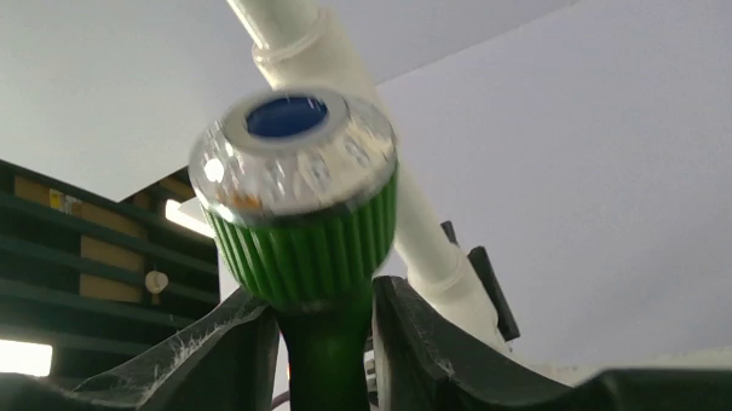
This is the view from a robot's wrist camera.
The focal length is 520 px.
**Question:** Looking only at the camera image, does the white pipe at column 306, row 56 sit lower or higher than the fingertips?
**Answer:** In the camera image, the white pipe at column 306, row 56 appears higher than the fingertips.

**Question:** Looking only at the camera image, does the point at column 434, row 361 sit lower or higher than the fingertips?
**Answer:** In the camera image, the point at column 434, row 361 appears lower than the fingertips.

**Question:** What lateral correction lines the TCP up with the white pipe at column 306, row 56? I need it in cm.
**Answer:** I'd say 0.8 centimetres left.

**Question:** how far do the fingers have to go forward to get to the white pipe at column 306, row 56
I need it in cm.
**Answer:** About 7.5 centimetres, forward only.

